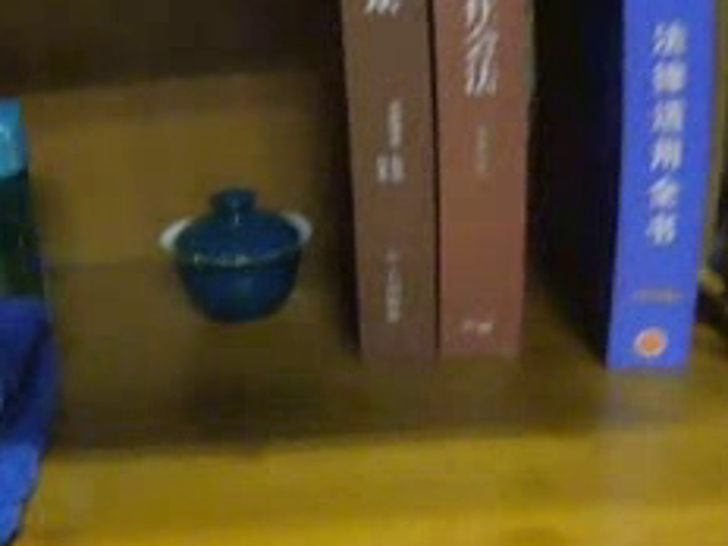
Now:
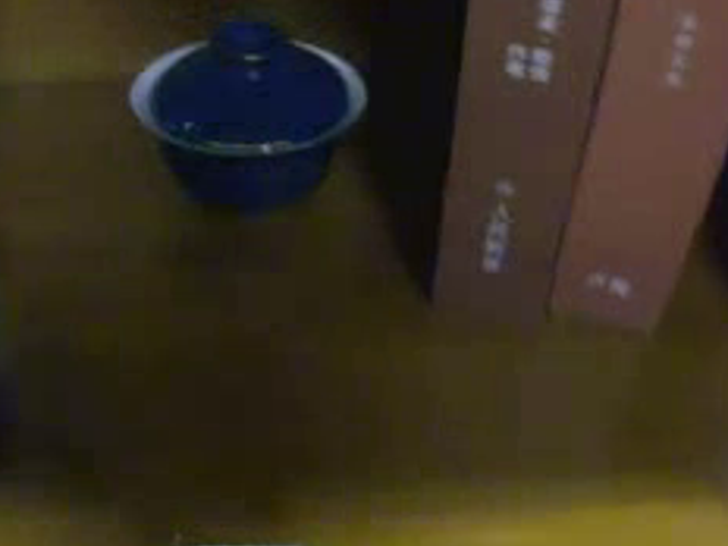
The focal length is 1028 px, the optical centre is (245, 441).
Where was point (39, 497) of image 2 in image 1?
[94, 460]
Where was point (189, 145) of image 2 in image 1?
[197, 263]
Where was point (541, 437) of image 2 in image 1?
[434, 411]
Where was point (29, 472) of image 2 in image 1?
[88, 451]
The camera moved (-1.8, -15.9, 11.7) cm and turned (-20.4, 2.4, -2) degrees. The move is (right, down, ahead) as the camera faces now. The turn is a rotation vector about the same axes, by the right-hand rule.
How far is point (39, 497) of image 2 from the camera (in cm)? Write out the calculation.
Match in image 1: (94, 460)
Lens distortion: too large to triangulate
Estimated depth ≈ 27.3 cm
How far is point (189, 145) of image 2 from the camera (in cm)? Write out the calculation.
Match in image 1: (197, 263)
Lens distortion: too large to triangulate
Estimated depth ≈ 30.2 cm
